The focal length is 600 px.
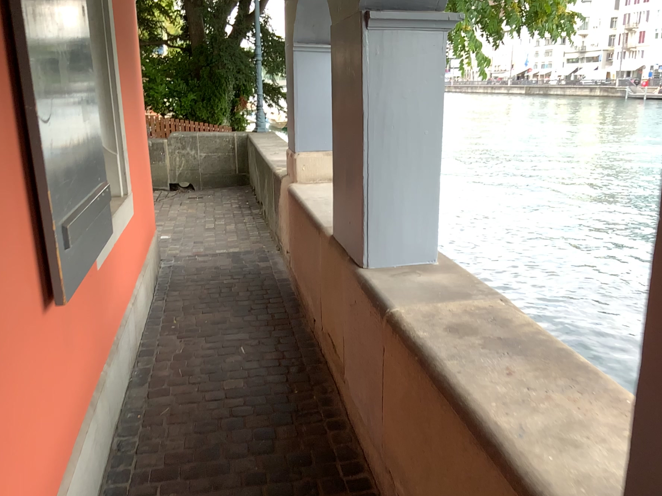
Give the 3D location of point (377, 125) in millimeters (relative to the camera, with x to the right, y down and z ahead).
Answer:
(170, -445, 2169)

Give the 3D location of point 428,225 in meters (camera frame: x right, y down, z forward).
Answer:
(0.38, -0.09, 2.35)

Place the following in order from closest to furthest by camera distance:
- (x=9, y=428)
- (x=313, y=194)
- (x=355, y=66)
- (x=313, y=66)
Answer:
(x=9, y=428) → (x=355, y=66) → (x=313, y=194) → (x=313, y=66)

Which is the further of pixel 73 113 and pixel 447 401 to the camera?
pixel 73 113

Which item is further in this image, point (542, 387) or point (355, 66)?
point (355, 66)

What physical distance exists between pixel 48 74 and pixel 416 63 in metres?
1.22

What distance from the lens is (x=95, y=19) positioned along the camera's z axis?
2950 millimetres

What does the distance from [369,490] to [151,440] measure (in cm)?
94

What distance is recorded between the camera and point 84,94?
2188 mm

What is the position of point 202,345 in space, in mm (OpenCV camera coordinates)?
(-733, 554, 3369)

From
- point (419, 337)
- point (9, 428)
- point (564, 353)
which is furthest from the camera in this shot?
point (419, 337)

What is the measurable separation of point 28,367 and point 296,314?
92.2 inches

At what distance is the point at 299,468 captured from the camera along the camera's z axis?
2285mm

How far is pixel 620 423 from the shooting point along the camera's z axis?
128cm

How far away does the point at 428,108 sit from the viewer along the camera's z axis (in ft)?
7.23

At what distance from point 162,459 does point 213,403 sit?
17.4 inches

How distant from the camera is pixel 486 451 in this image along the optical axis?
124 centimetres

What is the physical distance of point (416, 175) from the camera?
2270 mm

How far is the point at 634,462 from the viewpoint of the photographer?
0.81 metres

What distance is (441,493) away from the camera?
4.88 ft

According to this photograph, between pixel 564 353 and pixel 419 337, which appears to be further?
pixel 419 337

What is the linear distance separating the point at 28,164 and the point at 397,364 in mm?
1183

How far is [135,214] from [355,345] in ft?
6.39
